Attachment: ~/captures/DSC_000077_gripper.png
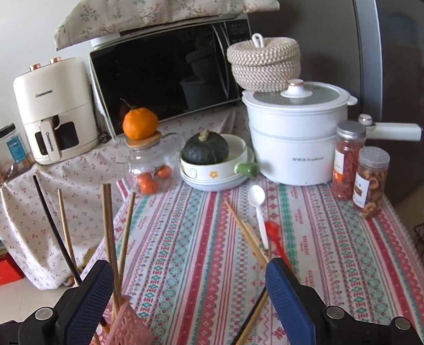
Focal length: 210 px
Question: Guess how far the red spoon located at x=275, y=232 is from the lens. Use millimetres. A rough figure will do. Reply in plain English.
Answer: It's roughly 417 mm from the lens.

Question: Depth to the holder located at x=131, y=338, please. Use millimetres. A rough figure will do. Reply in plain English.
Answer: 229 mm, roughly.

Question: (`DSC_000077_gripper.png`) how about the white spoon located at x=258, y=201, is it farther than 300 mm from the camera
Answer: Yes.

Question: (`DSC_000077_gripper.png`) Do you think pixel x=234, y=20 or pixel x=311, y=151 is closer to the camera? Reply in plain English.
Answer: Pixel x=311, y=151, I think.

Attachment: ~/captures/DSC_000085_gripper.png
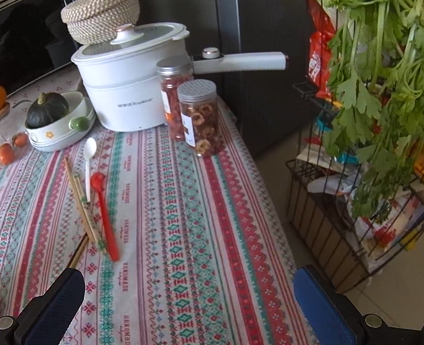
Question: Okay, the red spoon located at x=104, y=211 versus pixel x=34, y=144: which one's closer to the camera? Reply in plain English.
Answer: The red spoon located at x=104, y=211 is in front.

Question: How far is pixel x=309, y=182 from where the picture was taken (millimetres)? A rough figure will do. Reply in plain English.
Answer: Looks like 491 mm.

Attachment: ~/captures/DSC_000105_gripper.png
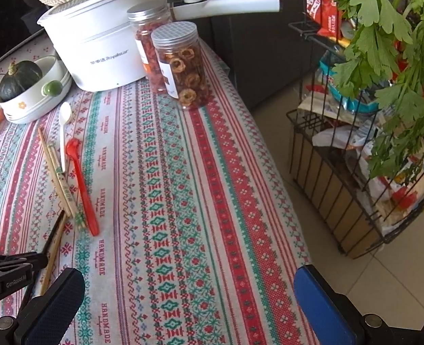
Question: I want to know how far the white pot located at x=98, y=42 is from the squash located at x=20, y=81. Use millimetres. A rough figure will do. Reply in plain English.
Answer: Roughly 192 mm.

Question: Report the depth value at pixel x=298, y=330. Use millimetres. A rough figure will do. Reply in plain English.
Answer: The depth is 172 mm.

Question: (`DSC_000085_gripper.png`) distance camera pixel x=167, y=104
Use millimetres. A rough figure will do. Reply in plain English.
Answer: Around 420 mm.

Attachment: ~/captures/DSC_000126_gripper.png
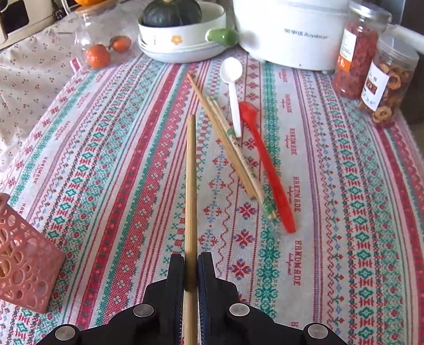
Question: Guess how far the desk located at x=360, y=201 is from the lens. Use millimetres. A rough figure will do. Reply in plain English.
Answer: That's 229 mm.

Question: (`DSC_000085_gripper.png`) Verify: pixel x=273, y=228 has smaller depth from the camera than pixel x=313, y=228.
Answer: Yes.

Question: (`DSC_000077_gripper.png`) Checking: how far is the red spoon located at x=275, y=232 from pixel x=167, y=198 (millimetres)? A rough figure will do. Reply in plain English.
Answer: It's about 262 mm.

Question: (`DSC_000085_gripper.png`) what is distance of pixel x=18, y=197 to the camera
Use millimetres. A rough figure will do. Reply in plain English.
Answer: Estimated at 388 mm.

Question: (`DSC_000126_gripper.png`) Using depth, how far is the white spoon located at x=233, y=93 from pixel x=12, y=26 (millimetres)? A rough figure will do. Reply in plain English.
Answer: approx 573 mm

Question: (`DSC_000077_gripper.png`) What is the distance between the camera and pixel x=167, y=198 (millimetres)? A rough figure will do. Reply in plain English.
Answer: Its depth is about 563 mm.

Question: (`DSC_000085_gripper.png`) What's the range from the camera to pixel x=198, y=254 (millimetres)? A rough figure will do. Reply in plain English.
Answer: 299 mm from the camera.

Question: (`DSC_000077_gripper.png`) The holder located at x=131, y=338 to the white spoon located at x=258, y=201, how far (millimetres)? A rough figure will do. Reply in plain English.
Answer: ~344 mm

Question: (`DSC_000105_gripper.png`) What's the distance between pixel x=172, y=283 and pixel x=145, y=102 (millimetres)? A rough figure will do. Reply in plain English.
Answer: 287 mm or so.

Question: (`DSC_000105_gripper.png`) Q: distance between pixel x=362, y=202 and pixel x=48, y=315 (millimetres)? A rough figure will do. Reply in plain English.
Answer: Close to 421 mm.

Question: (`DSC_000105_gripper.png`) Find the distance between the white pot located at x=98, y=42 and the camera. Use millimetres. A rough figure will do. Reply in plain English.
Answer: About 326 mm from the camera.

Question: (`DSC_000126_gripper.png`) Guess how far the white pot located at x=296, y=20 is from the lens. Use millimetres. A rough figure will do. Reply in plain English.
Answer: Roughly 297 mm from the viewpoint.

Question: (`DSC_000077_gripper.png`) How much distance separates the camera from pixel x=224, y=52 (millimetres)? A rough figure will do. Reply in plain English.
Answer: About 666 mm.

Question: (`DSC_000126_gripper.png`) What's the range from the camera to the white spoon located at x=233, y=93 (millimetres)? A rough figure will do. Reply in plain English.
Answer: That's 322 mm.

